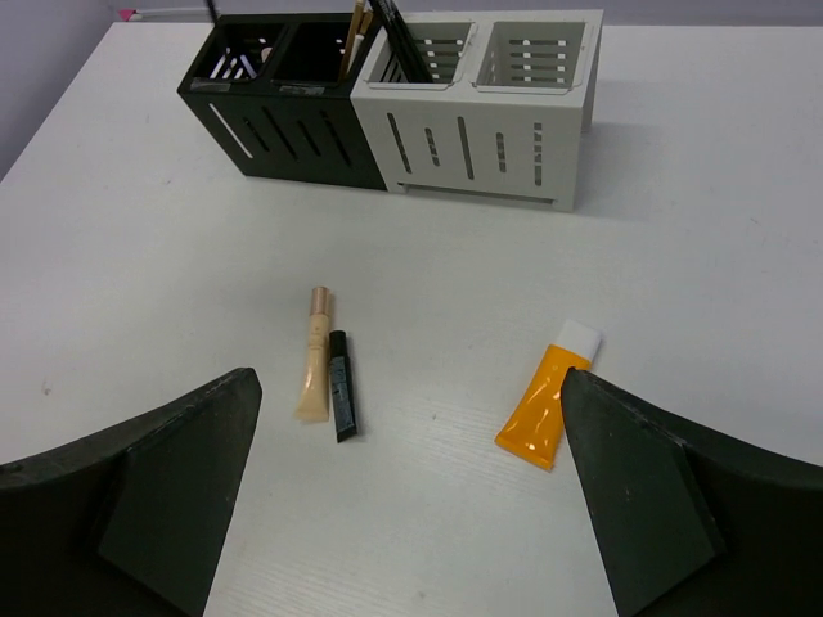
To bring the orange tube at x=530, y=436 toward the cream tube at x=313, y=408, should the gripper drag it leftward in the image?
Yes
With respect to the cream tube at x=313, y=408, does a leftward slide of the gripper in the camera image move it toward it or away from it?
Toward it
